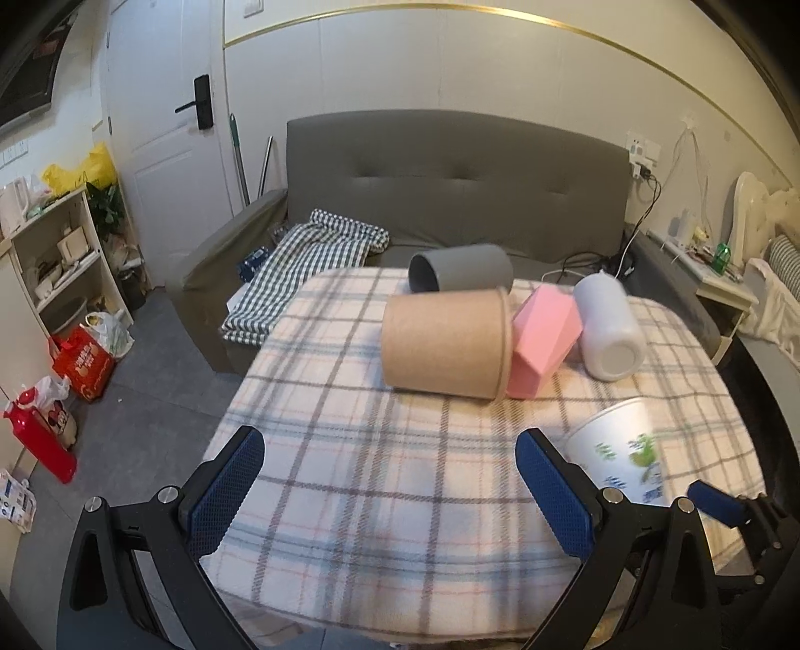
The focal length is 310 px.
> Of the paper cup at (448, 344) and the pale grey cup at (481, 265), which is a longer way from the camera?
the pale grey cup
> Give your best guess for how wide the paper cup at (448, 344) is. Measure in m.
0.088 m
